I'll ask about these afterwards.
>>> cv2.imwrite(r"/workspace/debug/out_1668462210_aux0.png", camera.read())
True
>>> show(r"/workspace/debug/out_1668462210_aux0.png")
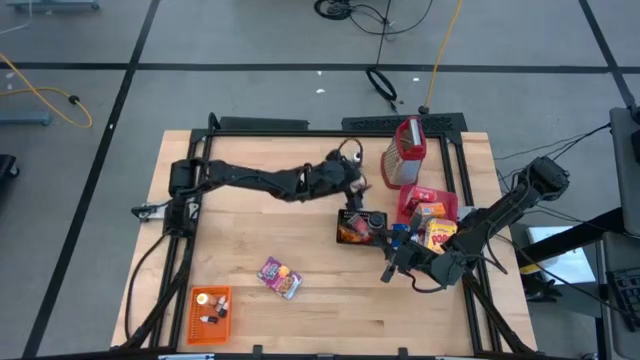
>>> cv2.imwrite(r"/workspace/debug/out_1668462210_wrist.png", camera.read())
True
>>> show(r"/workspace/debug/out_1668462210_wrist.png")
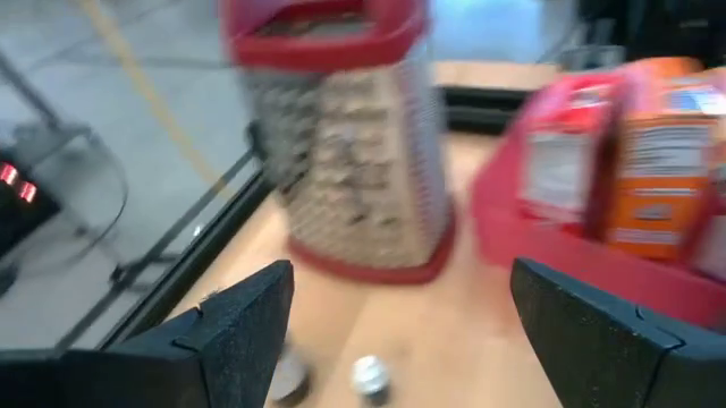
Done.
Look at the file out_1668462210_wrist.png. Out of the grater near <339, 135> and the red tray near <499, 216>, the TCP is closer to the grater.
